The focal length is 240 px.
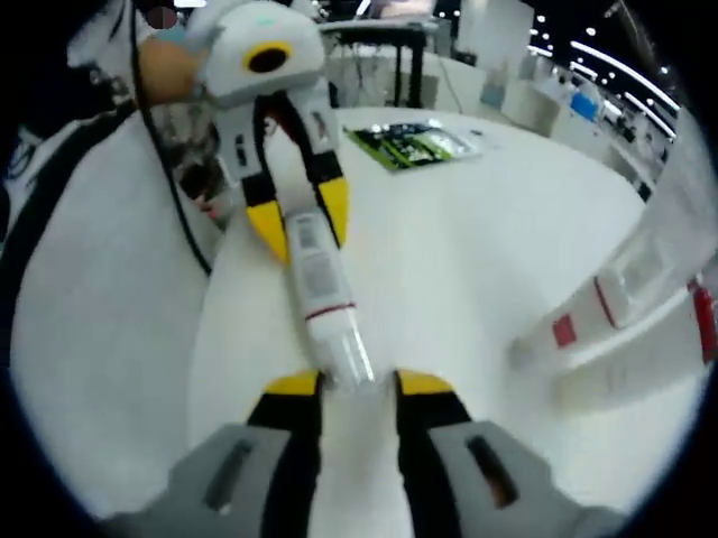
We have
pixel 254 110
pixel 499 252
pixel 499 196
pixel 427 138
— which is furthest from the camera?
pixel 427 138

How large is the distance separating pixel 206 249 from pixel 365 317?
14.6 cm

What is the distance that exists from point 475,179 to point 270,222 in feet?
0.719

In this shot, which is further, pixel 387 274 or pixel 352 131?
pixel 352 131

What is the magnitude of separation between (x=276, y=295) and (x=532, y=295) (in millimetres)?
195

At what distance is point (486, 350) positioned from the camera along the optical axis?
0.425 ft

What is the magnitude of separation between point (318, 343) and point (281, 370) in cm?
3.8

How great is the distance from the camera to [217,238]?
193 millimetres

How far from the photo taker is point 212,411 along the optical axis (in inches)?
4.17

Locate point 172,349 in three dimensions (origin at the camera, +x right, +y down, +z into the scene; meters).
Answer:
(-0.118, 0.052, 0.106)

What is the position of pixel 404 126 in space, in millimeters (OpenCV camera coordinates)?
(68, -215, 305)

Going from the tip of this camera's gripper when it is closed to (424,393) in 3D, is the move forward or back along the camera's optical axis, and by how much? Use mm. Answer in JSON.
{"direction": "back", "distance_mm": 51}

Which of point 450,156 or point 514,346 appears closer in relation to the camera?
point 514,346

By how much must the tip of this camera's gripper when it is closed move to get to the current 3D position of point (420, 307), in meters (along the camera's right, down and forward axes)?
(0.028, -0.029, 0.020)

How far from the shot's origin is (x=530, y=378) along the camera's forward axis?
0.115 meters

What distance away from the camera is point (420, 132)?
0.293m

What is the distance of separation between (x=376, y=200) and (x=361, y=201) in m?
0.013

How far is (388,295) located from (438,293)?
1.36 inches

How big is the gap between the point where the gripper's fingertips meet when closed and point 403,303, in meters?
0.043

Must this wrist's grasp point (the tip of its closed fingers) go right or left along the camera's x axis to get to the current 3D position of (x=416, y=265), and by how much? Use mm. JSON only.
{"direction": "right", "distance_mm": 30}

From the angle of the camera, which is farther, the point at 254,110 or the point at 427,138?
the point at 427,138

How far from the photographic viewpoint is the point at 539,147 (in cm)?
32.4

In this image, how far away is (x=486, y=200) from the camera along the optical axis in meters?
0.211

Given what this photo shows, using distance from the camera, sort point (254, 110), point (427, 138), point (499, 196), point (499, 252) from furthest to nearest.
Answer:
point (427, 138) > point (499, 196) > point (499, 252) > point (254, 110)

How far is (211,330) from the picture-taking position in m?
0.138

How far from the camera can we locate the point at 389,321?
144mm

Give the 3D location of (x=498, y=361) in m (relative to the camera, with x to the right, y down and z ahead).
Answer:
(0.090, 0.061, 0.124)
